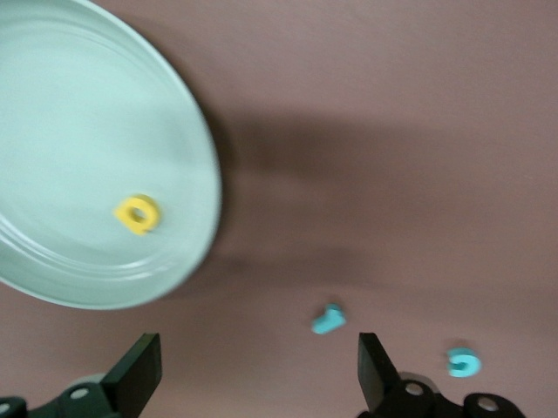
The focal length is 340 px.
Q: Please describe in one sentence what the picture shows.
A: The picture shows a pale green plate holding a small yellow piece, two small blue pieces lying on a brownish-pink surface, and the black fingers of a gripper at the lower edge.
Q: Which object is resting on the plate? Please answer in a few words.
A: A small yellow ring-like piece.
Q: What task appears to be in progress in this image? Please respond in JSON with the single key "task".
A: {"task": "possibly picking up small pieces and placing them on a plate"}
Q: To get my fingers lined up with the green plate at (105,297), which way and how far do I move sideways? Answer in m. Round it.
A: left by 0.12
